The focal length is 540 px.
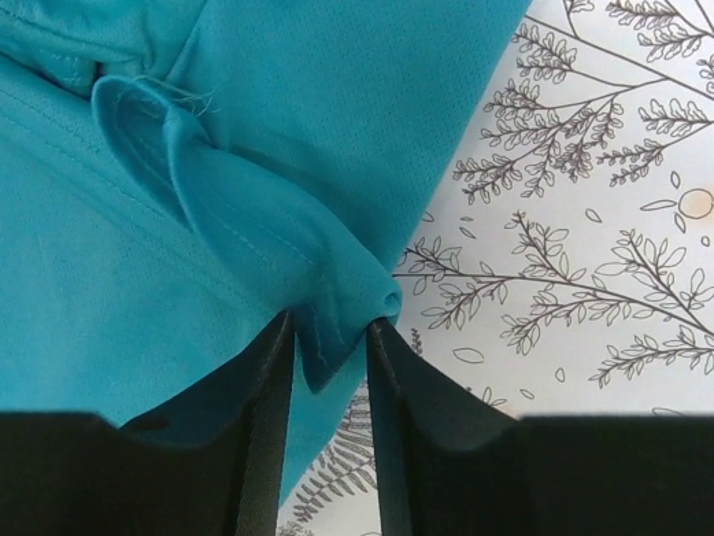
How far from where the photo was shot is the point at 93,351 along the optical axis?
192 mm

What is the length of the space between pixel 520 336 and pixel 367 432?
67mm

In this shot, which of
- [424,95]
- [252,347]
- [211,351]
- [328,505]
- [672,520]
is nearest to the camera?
[672,520]

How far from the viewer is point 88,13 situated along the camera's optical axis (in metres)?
0.148

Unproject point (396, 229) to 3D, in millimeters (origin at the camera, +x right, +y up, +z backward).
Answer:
(12, 12, -166)

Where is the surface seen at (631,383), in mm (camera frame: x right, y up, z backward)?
(89, -37, -178)

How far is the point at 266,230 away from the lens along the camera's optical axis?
0.157 m

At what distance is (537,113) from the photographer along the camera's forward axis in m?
0.158

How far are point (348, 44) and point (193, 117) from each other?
0.050 metres

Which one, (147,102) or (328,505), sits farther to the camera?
(328,505)

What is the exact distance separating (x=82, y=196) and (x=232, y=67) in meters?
0.069

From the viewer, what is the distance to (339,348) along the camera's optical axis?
6.45 inches

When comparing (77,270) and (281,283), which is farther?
(77,270)

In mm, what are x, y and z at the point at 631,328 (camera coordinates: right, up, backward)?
(86, -19, -173)

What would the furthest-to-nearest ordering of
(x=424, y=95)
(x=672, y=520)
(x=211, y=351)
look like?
(x=211, y=351), (x=424, y=95), (x=672, y=520)

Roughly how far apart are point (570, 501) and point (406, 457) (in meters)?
0.037

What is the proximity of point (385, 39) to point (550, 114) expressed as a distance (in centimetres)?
5.3

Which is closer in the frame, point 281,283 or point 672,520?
point 672,520

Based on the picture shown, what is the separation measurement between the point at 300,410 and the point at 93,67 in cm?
12.7

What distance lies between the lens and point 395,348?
0.113 metres

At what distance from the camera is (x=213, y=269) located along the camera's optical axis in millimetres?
170

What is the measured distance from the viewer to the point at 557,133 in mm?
159

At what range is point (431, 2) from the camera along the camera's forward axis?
0.145 m
